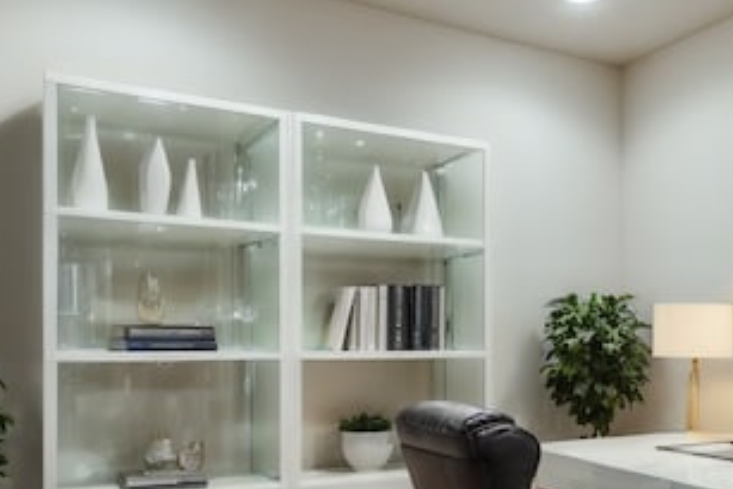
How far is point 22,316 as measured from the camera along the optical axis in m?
2.88

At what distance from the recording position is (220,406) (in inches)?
124

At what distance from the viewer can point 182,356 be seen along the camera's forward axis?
282cm

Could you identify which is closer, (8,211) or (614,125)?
(8,211)

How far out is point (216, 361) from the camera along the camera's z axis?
10.0 ft

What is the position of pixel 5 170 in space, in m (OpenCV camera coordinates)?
(-1.22, -0.24, 2.94)

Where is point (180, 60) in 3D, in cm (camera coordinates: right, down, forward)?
(-70, -70, 322)

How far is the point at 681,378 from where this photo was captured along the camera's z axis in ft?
11.5

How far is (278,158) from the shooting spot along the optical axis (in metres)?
3.02

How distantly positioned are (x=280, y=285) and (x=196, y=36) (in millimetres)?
1062

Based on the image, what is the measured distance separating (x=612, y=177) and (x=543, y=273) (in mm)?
689

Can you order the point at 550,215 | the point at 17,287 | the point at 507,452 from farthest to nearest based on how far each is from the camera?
the point at 550,215, the point at 17,287, the point at 507,452

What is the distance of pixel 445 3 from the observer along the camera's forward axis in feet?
11.4

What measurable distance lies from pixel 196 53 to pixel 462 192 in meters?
1.19

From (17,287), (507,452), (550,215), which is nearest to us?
(507,452)

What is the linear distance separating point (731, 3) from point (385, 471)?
249cm

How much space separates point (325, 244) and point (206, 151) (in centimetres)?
59

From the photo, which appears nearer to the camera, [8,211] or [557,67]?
[8,211]

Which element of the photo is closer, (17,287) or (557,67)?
(17,287)

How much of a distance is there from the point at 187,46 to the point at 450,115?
1.17 meters

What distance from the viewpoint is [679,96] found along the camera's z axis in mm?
3672

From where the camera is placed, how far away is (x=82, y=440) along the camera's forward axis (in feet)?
9.62

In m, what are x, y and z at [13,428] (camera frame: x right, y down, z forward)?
(-1.19, 0.64, 2.82)
